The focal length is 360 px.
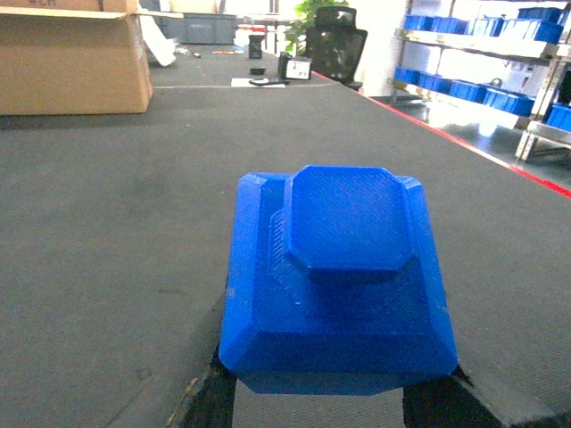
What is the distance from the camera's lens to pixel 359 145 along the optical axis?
86.7 centimetres

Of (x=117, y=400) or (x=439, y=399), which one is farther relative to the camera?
(x=117, y=400)

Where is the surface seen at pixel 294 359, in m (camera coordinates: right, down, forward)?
(0.000, 0.026, 0.067)

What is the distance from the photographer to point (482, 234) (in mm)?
535

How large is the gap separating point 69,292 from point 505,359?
0.453 m

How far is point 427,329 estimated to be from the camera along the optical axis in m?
0.067

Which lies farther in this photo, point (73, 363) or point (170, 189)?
point (170, 189)

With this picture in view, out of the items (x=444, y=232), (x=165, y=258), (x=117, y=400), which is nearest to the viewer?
(x=117, y=400)

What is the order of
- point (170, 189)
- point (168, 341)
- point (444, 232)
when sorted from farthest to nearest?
point (170, 189) → point (444, 232) → point (168, 341)

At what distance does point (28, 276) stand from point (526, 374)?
531mm

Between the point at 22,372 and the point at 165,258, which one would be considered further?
the point at 165,258

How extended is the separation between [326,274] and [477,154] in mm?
906

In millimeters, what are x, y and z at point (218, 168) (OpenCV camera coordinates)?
(-145, -107, 706)

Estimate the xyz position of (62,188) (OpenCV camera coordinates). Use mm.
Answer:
(-387, -58, 605)

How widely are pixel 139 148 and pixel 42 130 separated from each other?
0.280 meters

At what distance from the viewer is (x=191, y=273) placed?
1.406 ft

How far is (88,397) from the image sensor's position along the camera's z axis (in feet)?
0.958

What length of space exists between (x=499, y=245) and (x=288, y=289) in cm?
53.3

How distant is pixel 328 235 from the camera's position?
6.2cm

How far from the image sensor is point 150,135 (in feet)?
2.793

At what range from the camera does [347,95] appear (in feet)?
4.364

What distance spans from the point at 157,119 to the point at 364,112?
1.996 feet

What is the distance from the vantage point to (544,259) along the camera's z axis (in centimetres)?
48.8
